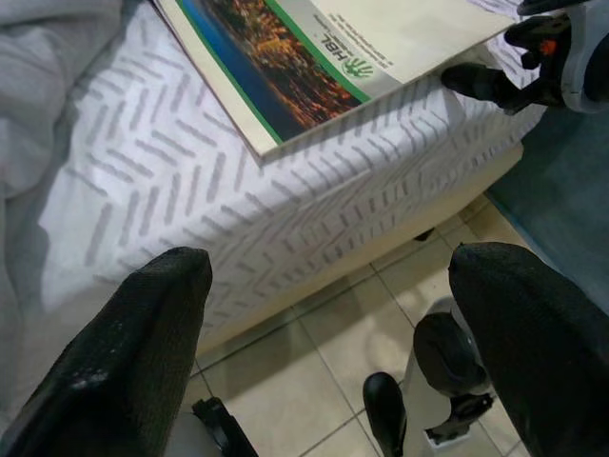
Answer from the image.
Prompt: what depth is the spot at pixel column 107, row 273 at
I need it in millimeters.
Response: Looks like 236 mm.

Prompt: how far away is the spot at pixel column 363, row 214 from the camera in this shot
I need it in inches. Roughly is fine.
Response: That's 15 in.

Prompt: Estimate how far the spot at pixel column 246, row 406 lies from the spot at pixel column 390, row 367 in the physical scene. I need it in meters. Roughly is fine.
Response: approx 0.26 m

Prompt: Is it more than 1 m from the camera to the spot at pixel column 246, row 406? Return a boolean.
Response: False

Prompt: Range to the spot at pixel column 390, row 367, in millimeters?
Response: The spot at pixel column 390, row 367 sits about 702 mm away.

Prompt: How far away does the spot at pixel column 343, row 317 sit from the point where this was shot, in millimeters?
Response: The camera is 727 mm from the spot at pixel column 343, row 317.

